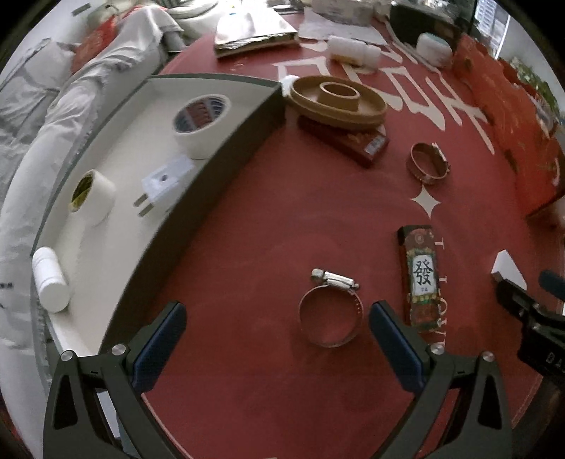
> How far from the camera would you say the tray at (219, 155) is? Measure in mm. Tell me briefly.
Seen from the camera, the tray at (219, 155) lies at a depth of 123 mm.
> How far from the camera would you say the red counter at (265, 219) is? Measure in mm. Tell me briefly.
Seen from the camera, the red counter at (265, 219) lies at a depth of 141 mm.
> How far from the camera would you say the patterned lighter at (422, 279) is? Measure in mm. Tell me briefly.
Seen from the camera, the patterned lighter at (422, 279) lies at a depth of 107 mm.
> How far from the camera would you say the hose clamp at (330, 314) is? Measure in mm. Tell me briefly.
Seen from the camera, the hose clamp at (330, 314) lies at a depth of 119 mm.
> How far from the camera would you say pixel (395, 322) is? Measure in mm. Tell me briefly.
Seen from the camera, pixel (395, 322) lies at a depth of 82 mm.
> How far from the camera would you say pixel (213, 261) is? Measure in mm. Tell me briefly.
Seen from the camera, pixel (213, 261) lies at a depth of 137 mm.
